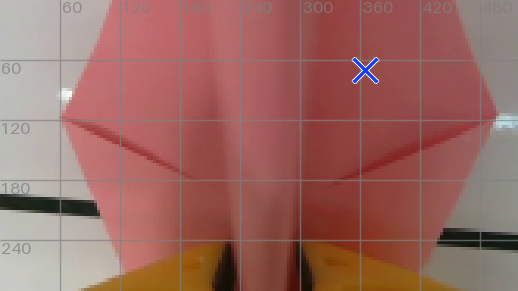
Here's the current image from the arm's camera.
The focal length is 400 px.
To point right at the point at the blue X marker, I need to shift 2 cm right and 4 cm up.
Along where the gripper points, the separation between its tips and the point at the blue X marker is 1 cm.
